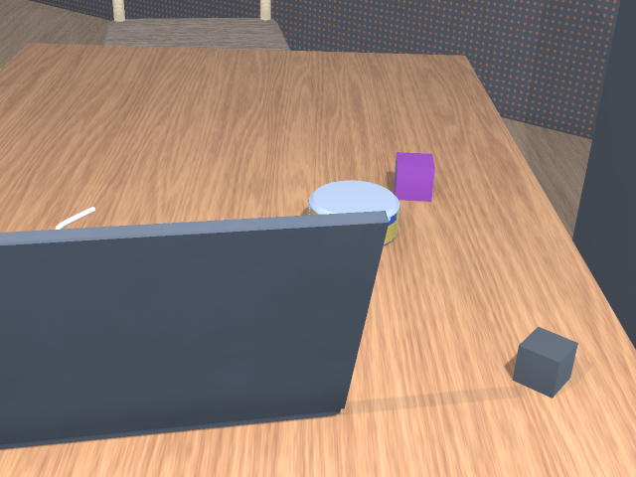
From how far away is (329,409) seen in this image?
1.808ft

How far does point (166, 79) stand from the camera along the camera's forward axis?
46.19 inches

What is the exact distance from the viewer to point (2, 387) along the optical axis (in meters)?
0.469

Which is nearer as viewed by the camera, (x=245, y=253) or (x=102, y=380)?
(x=245, y=253)

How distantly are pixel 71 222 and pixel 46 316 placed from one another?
37.5cm

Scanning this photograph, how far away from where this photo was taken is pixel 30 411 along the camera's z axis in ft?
1.618

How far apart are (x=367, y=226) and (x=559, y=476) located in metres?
0.223

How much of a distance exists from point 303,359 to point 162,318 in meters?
0.096

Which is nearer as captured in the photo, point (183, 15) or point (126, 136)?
point (126, 136)

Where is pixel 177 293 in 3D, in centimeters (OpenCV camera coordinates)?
(-7.3, 2.8, 43.0)

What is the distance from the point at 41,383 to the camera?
0.472m

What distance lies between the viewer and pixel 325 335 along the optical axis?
1.582 feet

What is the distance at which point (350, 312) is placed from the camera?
0.469 metres

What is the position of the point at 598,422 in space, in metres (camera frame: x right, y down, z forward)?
(0.189, 0.124, 0.561)

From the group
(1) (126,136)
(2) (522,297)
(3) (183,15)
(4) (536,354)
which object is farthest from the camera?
(3) (183,15)

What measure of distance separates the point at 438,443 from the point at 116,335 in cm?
22.2

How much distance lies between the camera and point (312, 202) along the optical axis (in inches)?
30.22
